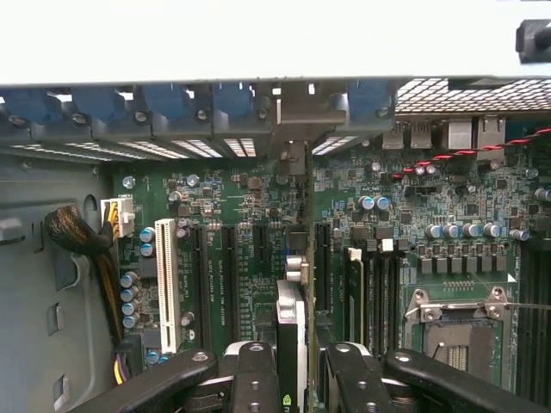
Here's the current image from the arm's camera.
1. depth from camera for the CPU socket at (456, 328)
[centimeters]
Around 23 centimeters
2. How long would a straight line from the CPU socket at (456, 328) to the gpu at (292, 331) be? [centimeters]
Around 16 centimeters
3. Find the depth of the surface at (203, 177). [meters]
Around 0.22 meters
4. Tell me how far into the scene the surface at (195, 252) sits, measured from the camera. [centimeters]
Around 22 centimeters
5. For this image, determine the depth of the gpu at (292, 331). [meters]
Around 0.13 meters
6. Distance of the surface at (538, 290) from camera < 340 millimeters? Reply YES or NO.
YES
